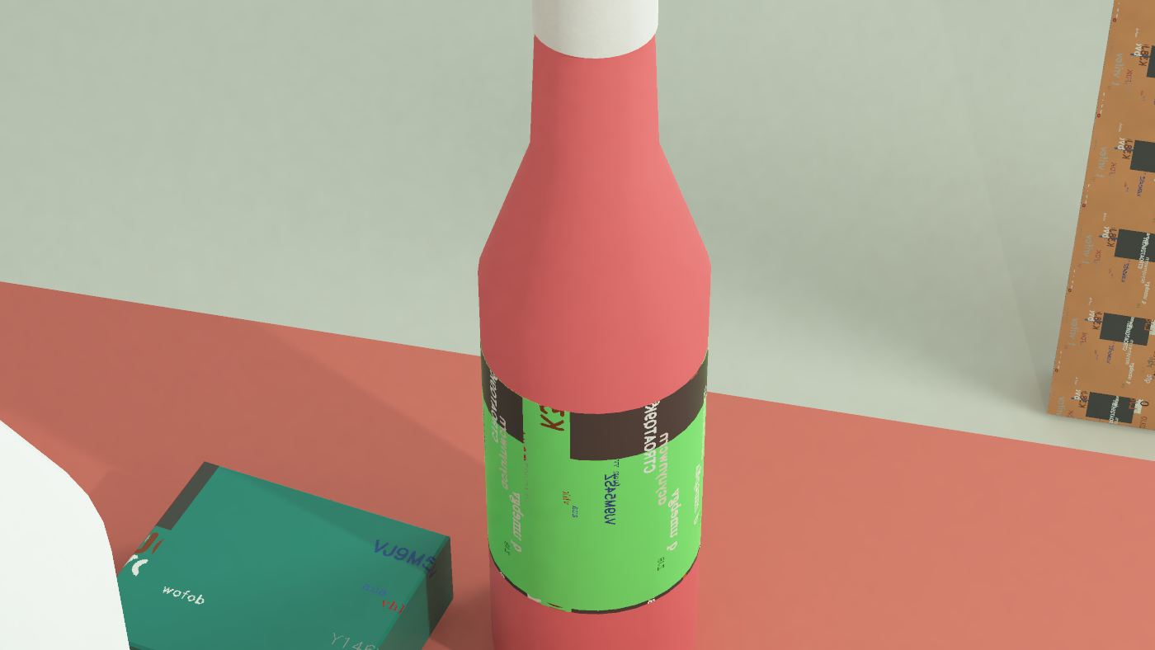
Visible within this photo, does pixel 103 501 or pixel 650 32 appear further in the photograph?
pixel 103 501

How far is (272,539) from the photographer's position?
0.717 meters

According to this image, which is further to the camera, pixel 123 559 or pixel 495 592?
pixel 123 559

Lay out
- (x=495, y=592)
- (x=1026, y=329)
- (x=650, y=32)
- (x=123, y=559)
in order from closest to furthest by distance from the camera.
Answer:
(x=650, y=32) < (x=495, y=592) < (x=123, y=559) < (x=1026, y=329)

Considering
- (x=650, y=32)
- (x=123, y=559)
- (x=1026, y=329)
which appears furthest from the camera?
(x=1026, y=329)

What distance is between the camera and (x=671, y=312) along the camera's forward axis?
2.028ft

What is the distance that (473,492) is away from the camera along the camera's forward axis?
0.771 meters

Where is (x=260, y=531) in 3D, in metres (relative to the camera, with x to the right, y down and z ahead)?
(-0.092, 0.060, 0.720)

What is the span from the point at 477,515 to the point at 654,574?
0.103 m

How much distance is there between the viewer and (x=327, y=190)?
2.296 metres

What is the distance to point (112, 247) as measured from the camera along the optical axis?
223.4 centimetres

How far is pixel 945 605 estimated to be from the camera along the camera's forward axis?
0.734m

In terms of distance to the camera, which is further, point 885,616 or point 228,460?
point 228,460

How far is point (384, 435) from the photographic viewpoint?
2.593 feet

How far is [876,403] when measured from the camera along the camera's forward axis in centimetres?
207.4

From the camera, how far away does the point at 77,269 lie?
2.211 meters

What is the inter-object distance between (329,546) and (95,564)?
0.961 feet

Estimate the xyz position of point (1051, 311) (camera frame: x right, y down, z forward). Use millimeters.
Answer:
(413, -12, 2162)

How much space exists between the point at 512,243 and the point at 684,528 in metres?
0.105

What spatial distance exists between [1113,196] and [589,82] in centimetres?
138.4

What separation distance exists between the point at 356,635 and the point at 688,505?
101 millimetres

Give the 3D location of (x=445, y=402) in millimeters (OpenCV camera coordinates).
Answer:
(-43, 25, 802)

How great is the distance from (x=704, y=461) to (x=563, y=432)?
0.153 metres
